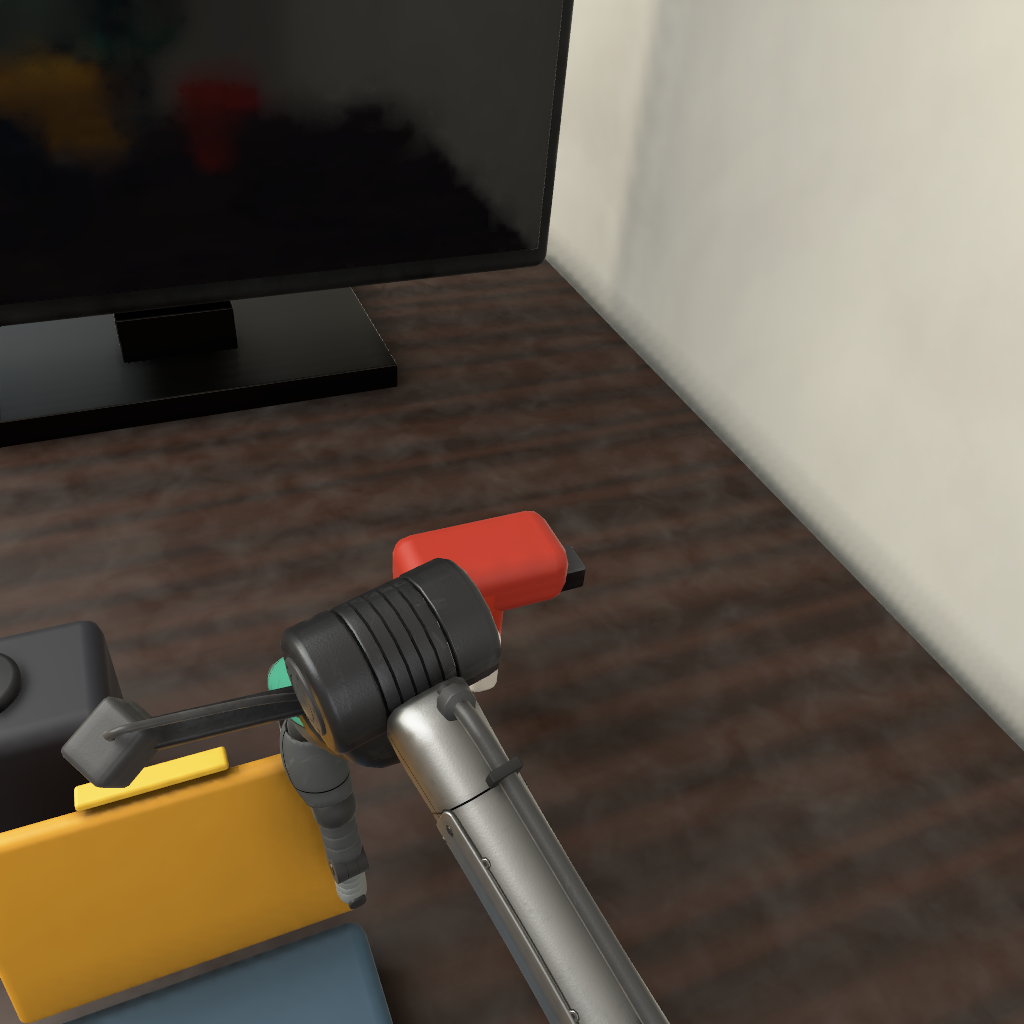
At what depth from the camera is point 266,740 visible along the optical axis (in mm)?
669

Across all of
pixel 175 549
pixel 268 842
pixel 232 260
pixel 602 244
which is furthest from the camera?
pixel 602 244

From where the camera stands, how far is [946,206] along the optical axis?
2.326 ft

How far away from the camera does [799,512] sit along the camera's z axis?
0.946 metres

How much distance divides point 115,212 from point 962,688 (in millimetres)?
869

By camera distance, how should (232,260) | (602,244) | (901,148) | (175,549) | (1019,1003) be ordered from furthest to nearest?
(602,244) → (232,260) → (175,549) → (901,148) → (1019,1003)

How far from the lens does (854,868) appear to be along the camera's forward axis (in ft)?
2.060

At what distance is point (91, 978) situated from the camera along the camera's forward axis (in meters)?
0.476

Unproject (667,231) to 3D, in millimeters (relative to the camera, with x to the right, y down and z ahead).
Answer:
(181, -327, 1069)

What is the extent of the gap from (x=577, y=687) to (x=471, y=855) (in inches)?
17.23

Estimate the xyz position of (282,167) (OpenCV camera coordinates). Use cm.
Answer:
(-22.5, -33.8, 90.1)

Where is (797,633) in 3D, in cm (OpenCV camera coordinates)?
(24.7, 10.5, 79.5)

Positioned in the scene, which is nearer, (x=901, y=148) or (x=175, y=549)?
(x=901, y=148)

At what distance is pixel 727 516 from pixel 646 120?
0.487 m

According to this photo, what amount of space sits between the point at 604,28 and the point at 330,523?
704 millimetres

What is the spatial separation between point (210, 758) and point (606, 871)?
290 millimetres

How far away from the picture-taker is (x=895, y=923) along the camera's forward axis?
1.968 ft

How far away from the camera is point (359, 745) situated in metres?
0.324

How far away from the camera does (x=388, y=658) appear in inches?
12.39

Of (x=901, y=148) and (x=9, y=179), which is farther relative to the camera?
(x=9, y=179)

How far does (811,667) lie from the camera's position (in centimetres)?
76.6

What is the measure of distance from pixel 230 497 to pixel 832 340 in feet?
1.918

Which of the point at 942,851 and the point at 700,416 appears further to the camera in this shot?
the point at 700,416
